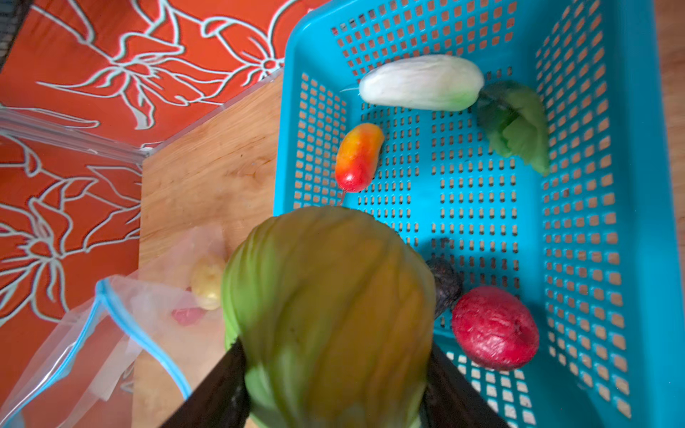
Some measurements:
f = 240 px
What gripper opening do I need for the radish near <493, 324>?

approx. 5.9 cm

How far off is the radish near <493, 324> from the teal basket near <567, 238>?

approx. 8.2 cm

